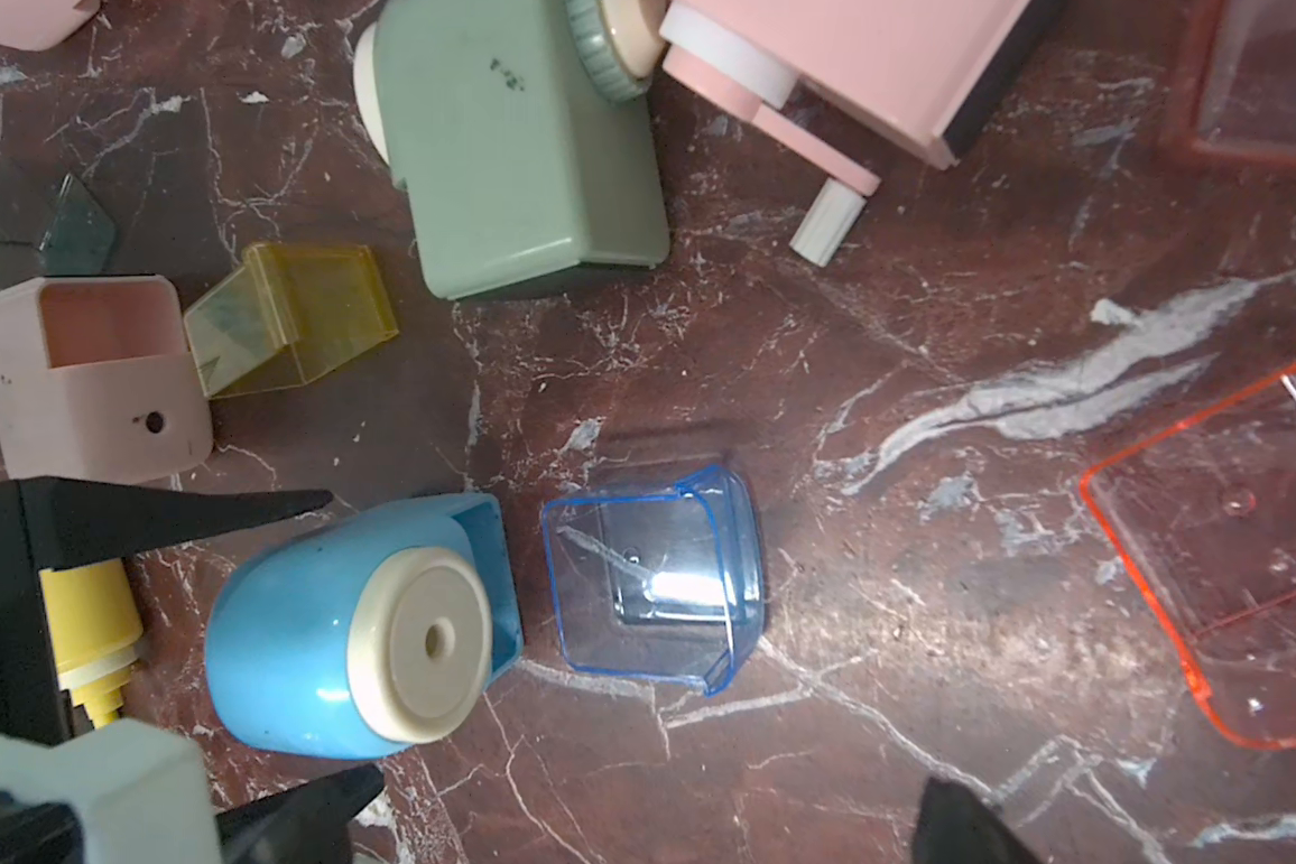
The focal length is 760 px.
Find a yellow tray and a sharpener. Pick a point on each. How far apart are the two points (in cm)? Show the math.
Yellow tray: pixel (295, 321), depth ~ 24.1 cm
Sharpener: pixel (351, 629), depth ~ 19.5 cm
Gap across the image ~ 8.6 cm
Depth gap = 24.1 - 19.5 = 4.6 cm
Straight-line distance = sqrt(gap across the image**2 + depth gap**2) = sqrt(8.6**2 + 4.6**2) = 9.8 cm
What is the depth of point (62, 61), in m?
0.350
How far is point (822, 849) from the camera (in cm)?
23.1
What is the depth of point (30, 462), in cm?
30.1
